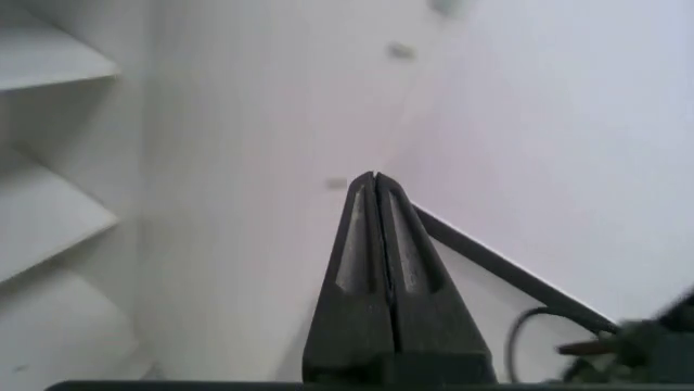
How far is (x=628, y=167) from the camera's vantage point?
52.9cm

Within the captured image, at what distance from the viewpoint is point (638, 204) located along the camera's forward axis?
1.790 ft

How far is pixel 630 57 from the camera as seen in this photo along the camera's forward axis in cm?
48.6

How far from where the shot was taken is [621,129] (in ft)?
1.688

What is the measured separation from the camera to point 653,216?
55.0 cm

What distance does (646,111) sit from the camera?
0.507m

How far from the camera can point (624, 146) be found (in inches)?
20.51
